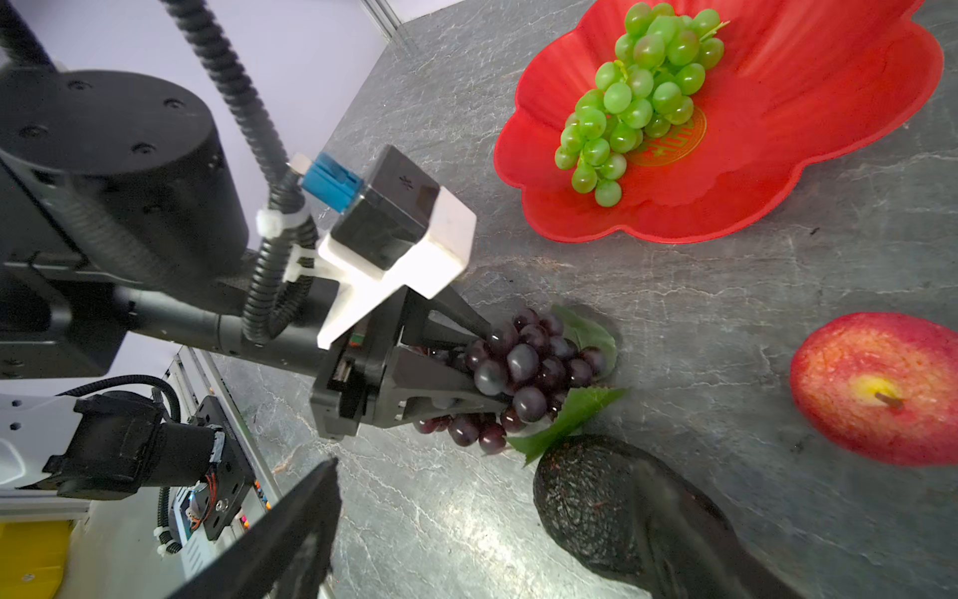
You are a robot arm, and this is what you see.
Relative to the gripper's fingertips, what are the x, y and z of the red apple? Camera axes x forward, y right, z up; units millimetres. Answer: [33, 151, 23]
